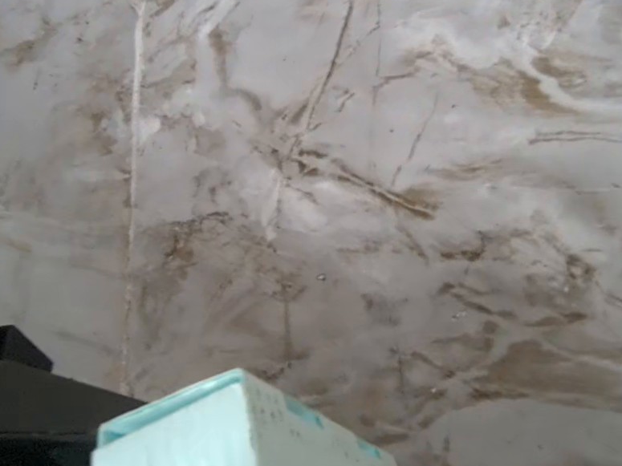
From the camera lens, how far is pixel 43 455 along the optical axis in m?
0.15

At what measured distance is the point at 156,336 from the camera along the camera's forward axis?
276 mm

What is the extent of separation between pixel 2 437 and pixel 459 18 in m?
0.22

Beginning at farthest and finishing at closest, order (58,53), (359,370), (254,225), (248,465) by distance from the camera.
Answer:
(58,53) → (254,225) → (359,370) → (248,465)

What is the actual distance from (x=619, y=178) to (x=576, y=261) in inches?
1.27

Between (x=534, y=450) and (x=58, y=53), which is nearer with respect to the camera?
(x=534, y=450)

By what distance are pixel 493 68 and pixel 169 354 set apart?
0.629 ft

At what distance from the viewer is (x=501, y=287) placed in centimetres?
19.4

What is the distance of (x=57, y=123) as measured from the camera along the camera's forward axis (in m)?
0.38

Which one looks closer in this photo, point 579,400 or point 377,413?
point 579,400

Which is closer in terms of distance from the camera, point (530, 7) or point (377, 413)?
point (377, 413)

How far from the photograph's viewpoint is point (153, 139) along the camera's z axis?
1.060 feet

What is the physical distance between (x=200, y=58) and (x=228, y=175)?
79mm

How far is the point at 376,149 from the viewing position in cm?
24.2

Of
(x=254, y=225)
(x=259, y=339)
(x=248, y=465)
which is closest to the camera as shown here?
(x=248, y=465)

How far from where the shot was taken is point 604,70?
0.656ft

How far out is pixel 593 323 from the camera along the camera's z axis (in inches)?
6.84

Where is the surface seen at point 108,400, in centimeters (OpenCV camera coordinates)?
(-5.4, 4.4, 15.2)

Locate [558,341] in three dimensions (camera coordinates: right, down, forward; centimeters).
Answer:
(8.6, 3.6, 17.8)

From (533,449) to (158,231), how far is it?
211 millimetres

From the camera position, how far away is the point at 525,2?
226mm

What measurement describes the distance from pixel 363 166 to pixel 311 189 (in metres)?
0.03

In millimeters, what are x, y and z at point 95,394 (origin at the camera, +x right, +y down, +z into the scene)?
(-58, 42, 153)
